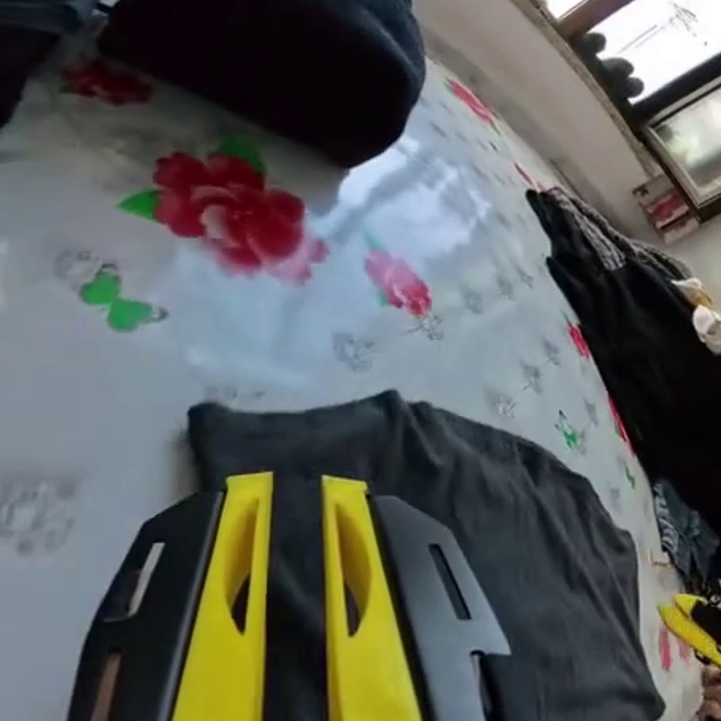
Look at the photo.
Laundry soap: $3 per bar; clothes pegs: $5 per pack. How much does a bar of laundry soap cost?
A bar of laundry soap costs $3.
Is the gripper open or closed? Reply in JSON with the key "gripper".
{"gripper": "open"}
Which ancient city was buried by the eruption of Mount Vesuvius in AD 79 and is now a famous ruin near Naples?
Pompeii
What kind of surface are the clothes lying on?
They are lying on a shiny white cover printed with flowers and butterflies.
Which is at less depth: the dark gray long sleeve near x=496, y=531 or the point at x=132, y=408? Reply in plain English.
The point at x=132, y=408, I think.
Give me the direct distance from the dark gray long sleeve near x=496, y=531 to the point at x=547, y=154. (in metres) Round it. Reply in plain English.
Just about 1.96m.
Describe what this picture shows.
A black and yellow gripper reaches over a dark gray garment on a shiny floral-patterned cover, with more dark clothes around it and a window in the background.
